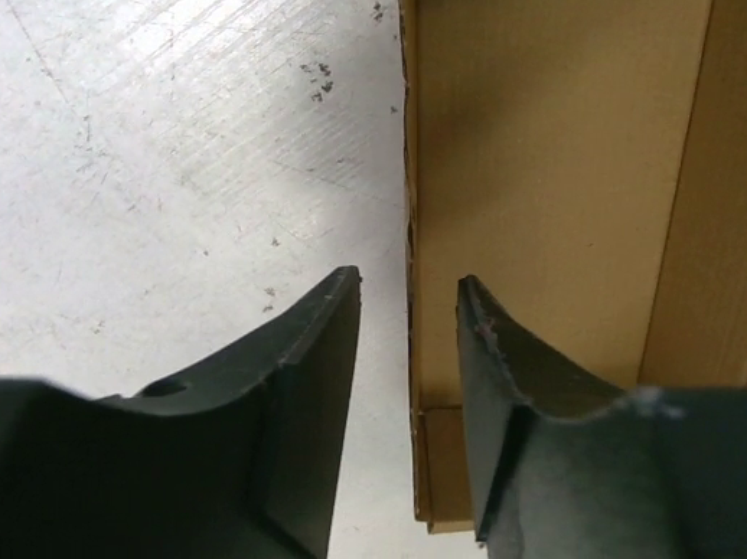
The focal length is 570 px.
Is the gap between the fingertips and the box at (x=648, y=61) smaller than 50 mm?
No.
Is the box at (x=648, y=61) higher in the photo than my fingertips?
Yes.
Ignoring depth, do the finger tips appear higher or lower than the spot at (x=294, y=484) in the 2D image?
Higher.
